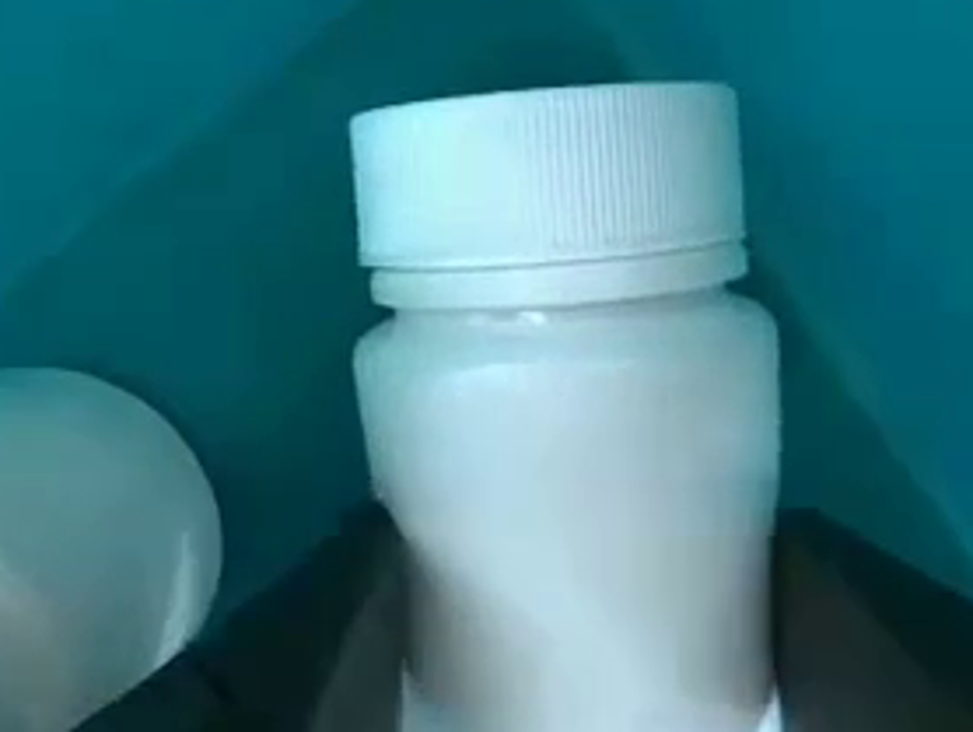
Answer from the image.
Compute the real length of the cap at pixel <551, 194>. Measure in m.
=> 0.033 m
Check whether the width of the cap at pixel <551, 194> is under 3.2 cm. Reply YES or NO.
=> YES
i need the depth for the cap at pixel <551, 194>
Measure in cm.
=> 9.0 cm
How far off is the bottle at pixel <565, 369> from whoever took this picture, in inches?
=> 3.6 in
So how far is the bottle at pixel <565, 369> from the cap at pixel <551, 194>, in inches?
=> 0.5 in
